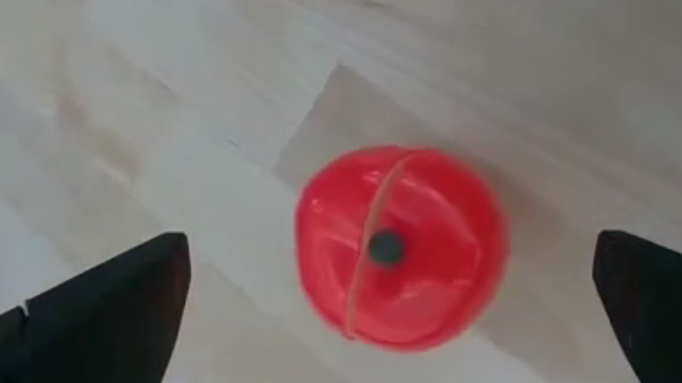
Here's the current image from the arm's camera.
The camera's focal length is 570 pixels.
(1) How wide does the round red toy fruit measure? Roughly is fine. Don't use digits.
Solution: fifty-five millimetres
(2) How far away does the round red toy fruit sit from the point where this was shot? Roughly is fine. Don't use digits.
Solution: one hundred thirty-seven millimetres
